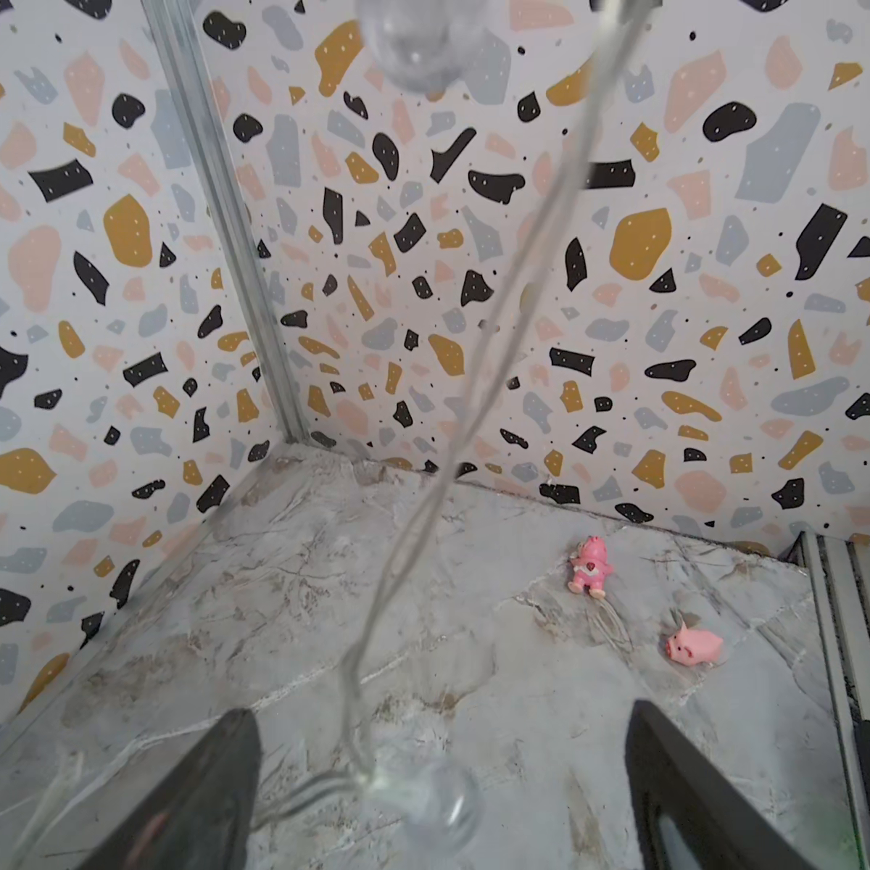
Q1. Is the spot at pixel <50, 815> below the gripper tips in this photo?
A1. Yes.

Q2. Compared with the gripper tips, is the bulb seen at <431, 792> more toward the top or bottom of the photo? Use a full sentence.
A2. The bulb seen at <431, 792> is closer to the bottom edge than the gripper tips.

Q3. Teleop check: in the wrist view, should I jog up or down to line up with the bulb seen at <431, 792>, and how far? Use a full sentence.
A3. Measured in the wrist cam image, the bulb seen at <431, 792>'s vertical distance from the end effector's aim line is 33.5cm down.

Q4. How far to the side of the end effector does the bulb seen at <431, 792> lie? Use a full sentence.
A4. Measured left/right from the fingertips, the bulb seen at <431, 792> sits 1.1cm to the left.

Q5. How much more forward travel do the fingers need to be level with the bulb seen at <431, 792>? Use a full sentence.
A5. The approach-axis offset between the TCP and the bulb seen at <431, 792> is 18.3cm.

